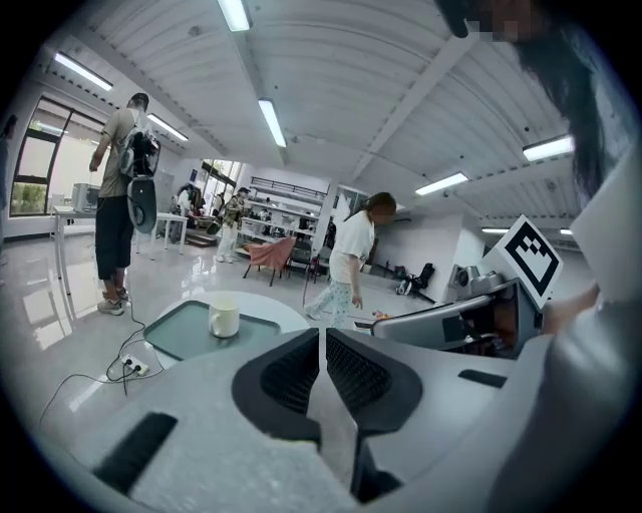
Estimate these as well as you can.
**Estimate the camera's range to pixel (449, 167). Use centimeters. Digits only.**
202.8

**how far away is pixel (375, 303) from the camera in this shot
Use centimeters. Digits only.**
287.9

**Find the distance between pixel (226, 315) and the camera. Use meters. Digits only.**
0.326

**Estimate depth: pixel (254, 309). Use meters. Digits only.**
0.533

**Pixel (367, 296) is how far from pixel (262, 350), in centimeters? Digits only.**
337.4

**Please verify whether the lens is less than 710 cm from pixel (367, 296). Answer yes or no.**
yes

